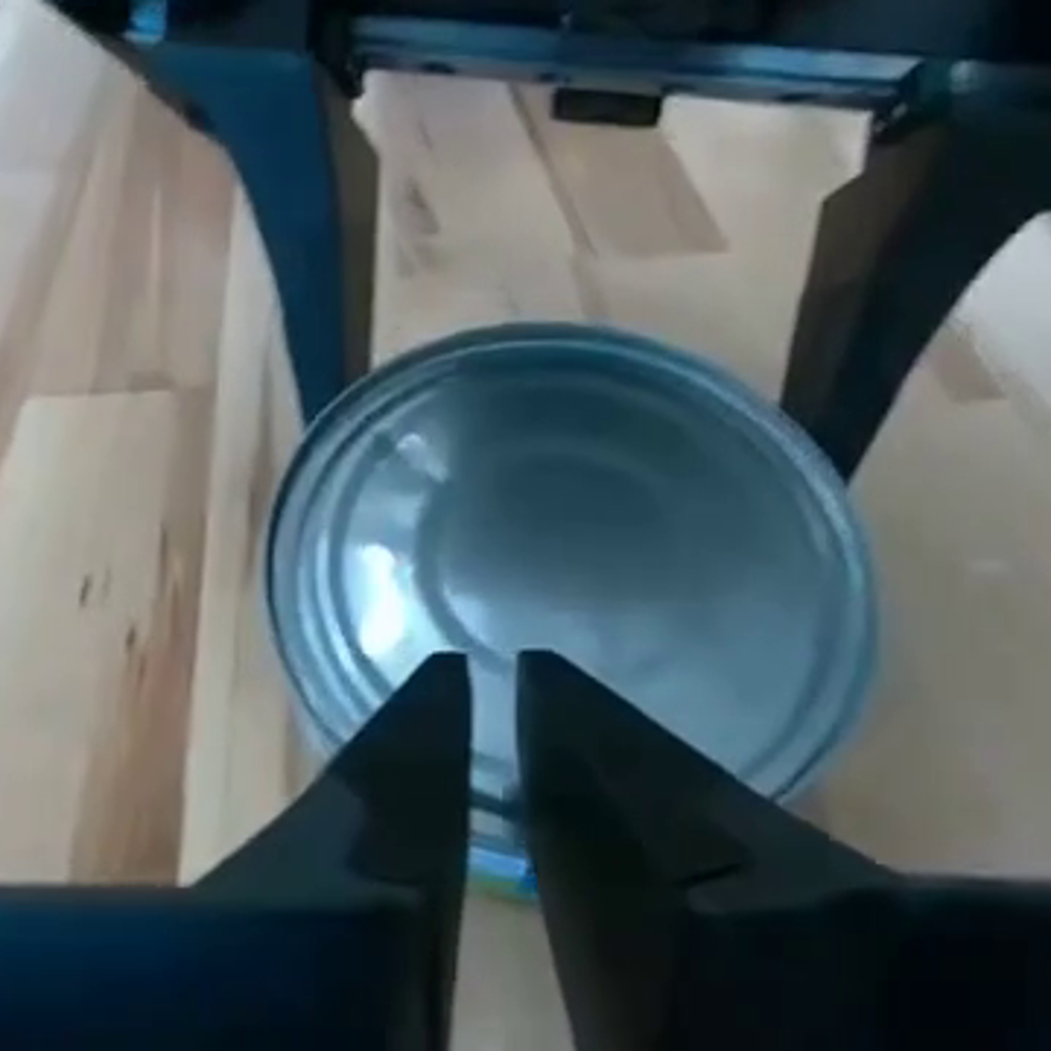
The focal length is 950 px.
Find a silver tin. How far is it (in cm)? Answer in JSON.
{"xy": [556, 494], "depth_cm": 13.9}
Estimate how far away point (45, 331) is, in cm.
23.1
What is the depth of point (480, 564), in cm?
13.4
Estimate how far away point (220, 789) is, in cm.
15.1
